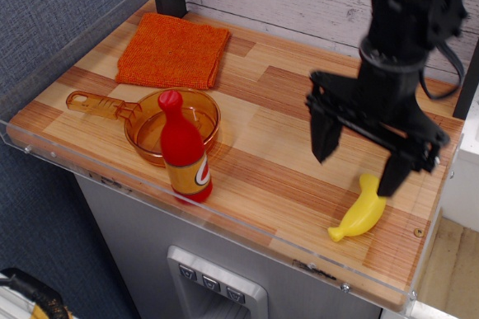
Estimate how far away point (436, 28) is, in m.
0.279
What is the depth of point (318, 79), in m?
0.352
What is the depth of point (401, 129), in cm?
32.3
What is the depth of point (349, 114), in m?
0.355
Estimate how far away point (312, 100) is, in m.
0.366
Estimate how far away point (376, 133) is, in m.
0.344
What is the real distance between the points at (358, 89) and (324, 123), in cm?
4.2
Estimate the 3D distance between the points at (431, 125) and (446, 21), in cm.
7.4
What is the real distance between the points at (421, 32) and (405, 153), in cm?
8.2
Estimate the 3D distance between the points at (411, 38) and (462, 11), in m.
0.034
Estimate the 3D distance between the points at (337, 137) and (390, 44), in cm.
11.4
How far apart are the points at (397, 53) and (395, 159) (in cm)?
7.7
